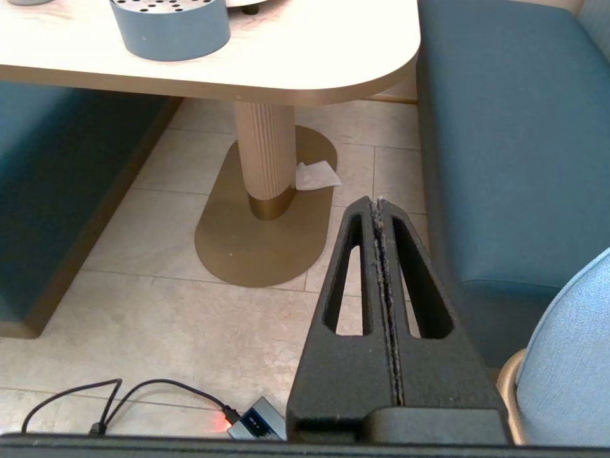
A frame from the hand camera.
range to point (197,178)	1360 millimeters.
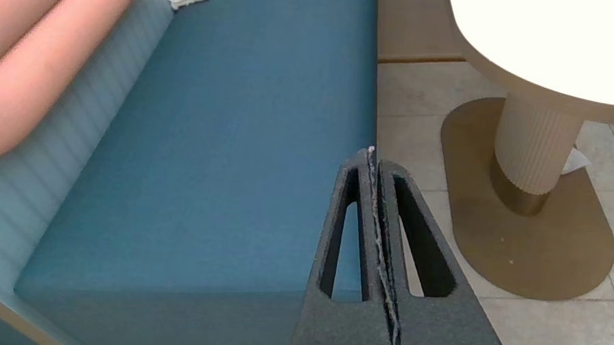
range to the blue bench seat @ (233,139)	786 millimeters.
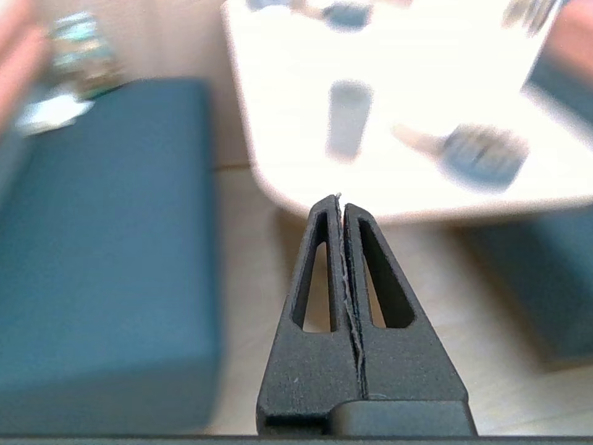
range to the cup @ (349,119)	609 millimeters.
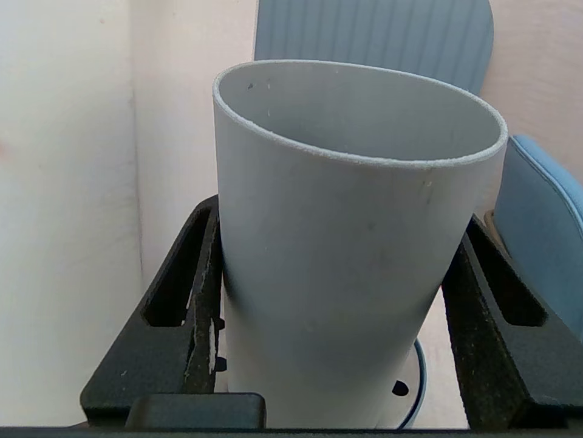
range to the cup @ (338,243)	79 millimeters.
